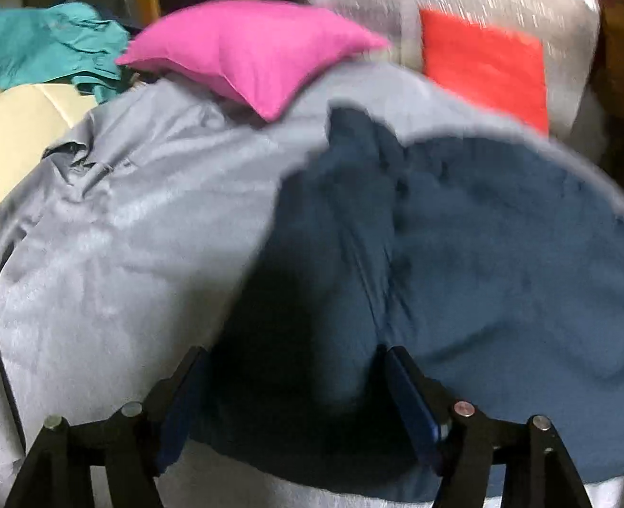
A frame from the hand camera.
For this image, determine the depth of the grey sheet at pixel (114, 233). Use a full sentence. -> The grey sheet at pixel (114, 233) appears at a camera distance of 25.1 centimeters.
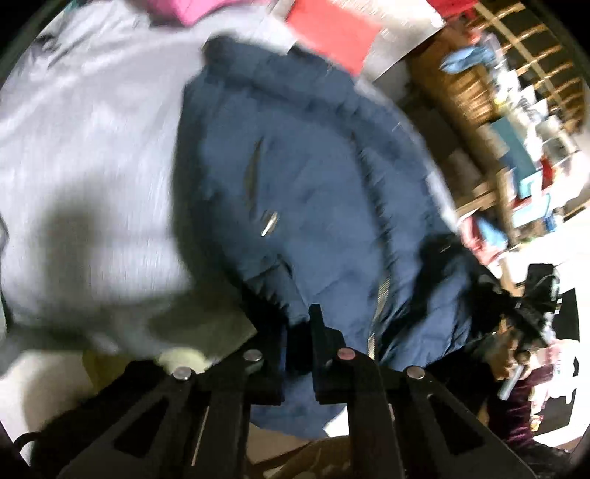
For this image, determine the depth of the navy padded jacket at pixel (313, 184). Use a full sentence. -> The navy padded jacket at pixel (313, 184) appears at a camera distance of 21.4 centimeters.
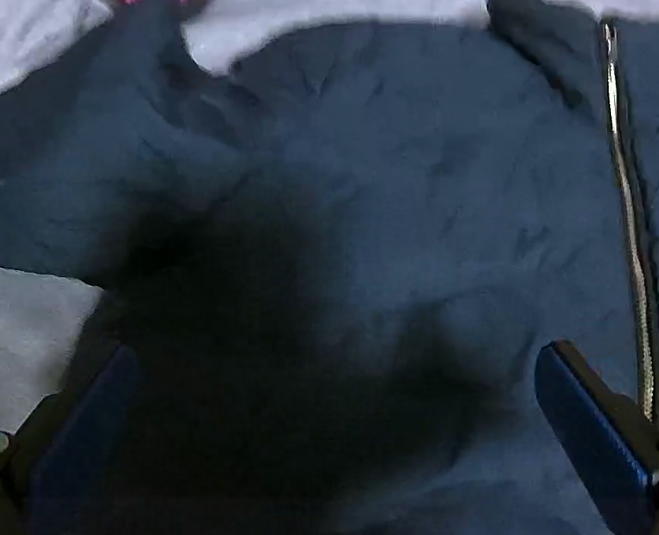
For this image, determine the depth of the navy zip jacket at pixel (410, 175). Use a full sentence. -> The navy zip jacket at pixel (410, 175) appears at a camera distance of 21.2 centimeters.
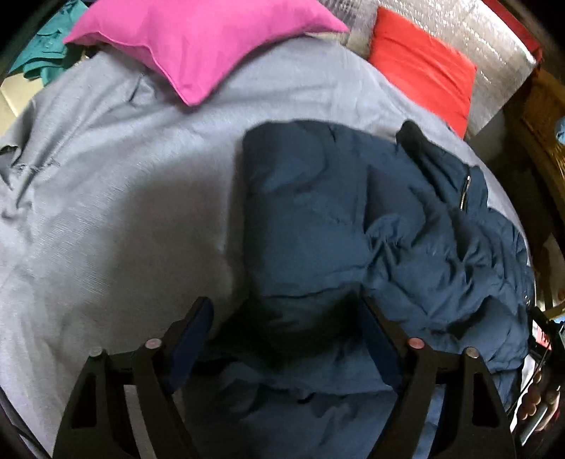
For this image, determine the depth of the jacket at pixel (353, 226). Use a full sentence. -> The jacket at pixel (353, 226) appears at a camera distance of 12.7 centimeters.
